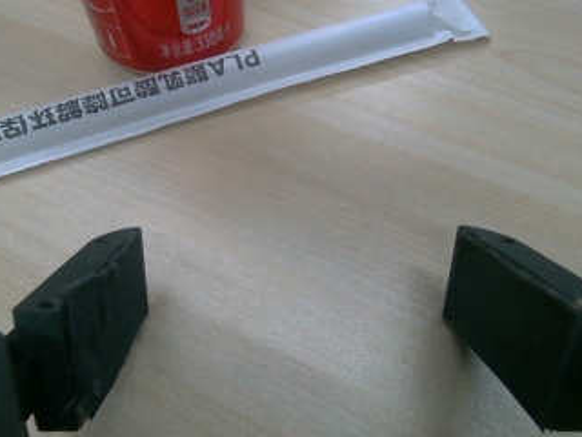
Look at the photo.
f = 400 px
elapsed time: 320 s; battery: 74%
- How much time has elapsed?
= 320 s
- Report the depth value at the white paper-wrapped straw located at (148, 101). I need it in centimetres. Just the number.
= 12.5
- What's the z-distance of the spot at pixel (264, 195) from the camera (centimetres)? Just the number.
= 12.1
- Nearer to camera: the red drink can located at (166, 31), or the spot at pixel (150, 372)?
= spot at pixel (150, 372)
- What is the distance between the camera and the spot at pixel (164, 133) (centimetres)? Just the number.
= 13.0
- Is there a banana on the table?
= No, there is no banana in view.
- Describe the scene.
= A light wood-grain surface holds a red can at the top left and a long white paper wrapper with dark printed text lying diagonally beside it. Two black gripper fingers reach in from the lower left and right, with nothing between them.
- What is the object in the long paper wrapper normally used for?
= Sipping drinks.
